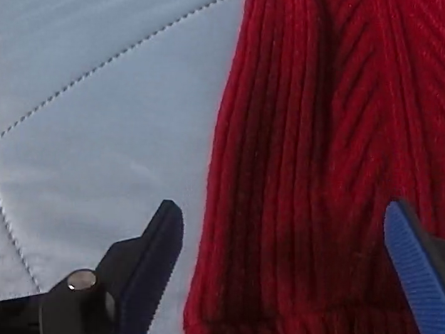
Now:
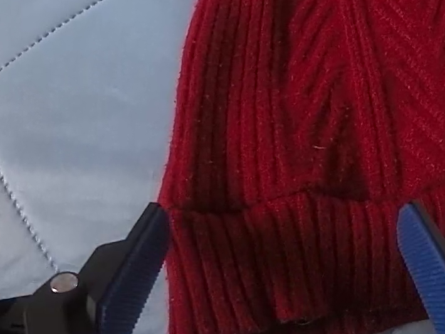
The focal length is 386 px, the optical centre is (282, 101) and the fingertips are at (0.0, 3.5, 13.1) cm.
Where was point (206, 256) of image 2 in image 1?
out of view
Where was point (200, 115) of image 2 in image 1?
[233, 217]
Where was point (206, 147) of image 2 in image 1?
[239, 255]
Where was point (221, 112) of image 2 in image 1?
[255, 212]
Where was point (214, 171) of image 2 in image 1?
[247, 280]
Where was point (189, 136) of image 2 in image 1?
[220, 242]
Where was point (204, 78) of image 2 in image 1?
[237, 171]
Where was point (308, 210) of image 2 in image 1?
[344, 325]
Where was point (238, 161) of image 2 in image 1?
[272, 269]
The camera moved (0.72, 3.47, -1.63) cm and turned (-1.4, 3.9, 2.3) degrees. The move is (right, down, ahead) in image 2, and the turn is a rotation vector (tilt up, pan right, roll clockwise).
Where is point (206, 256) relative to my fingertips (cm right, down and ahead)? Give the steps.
In image 1: out of view, so can't triangulate
Depth ≈ 12.4 cm
Right of the camera ≈ -2.6 cm
Down from the camera ≈ 5.3 cm
From the fingertips = (right, down, depth) - fingertips = (-2.6, 5.3, 12.4) - (0.0, 3.5, 13.1) = (-2.6, 1.8, -0.7) cm
Would closing now pinch that exact spot? maybe
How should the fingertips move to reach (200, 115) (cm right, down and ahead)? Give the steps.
In image 1: (233, 217)
Lens distortion: small
Without the rotation = (233, 217) rotated by (1.4, -3.9, -2.3) degrees = (211, 210)
Disparity in y = 210 - 115 = 95 px
Pixels from centre = 210 - 101 = 109 px
Depth = (focal length * move down - pixels from centre * move ahead) / disparity = (386 * 3.47 - 109 * (-1.63)) / 95 = (1339.42 - (-177.67)) / 95 = 1517.09 / 95 = 16.0 cm
Right of the camera = (x - centre x) * depth / focal length = (200 - 282) * 16.0 / 386 = -3.4 cm
Down from the camera = (y - centre y) * depth / focal length = (115 - 101) * 16.0 / 386 = 0.6 cm
From the fingertips = (right, down, depth) - fingertips = (-3.4, 0.6, 16.0) - (0.0, 3.5, 13.1) = (-3.4, -2.9, 2.9) cm
Would closing now pinch that exact spot? no
